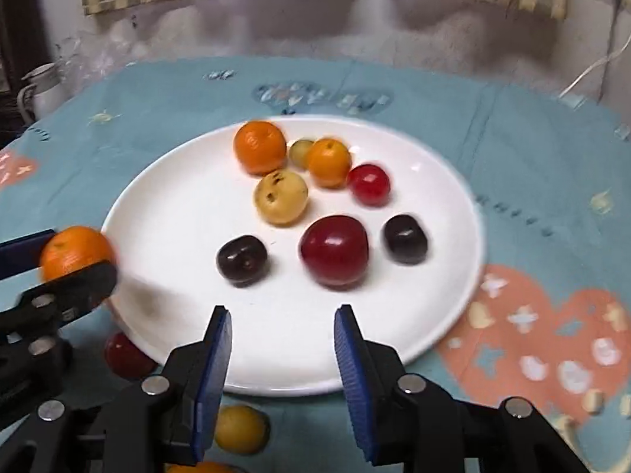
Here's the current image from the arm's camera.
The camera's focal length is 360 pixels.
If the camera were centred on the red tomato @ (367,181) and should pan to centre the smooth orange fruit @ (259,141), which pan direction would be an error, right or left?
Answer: Right
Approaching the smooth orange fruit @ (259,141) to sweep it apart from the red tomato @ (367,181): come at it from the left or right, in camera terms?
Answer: Right
